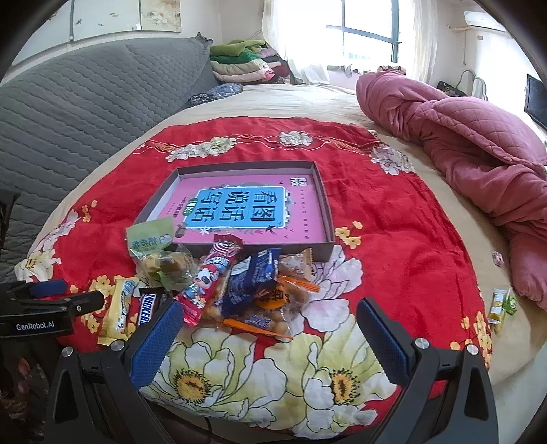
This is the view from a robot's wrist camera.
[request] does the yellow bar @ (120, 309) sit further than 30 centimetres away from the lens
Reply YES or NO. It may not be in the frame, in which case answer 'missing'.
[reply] NO
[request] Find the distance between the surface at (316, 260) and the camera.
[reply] Close to 26.7 centimetres.
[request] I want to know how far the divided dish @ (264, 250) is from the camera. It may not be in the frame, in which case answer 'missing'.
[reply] missing
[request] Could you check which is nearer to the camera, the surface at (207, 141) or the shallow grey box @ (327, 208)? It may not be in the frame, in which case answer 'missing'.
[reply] I'd say the shallow grey box @ (327, 208).
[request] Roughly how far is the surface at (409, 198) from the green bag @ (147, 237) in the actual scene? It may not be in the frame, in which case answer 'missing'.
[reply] Around 46.9 centimetres.
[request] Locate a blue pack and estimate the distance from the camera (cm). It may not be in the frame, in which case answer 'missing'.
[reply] (255, 277), 19.7 centimetres
